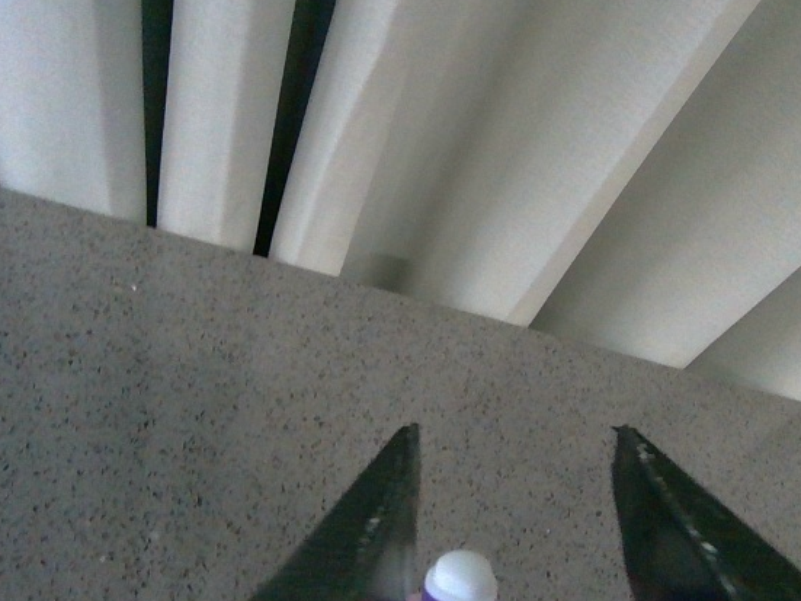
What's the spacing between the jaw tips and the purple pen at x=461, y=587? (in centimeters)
3.4 cm.
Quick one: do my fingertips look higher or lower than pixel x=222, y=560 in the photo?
Higher.
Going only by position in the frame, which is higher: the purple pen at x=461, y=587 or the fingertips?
The fingertips.
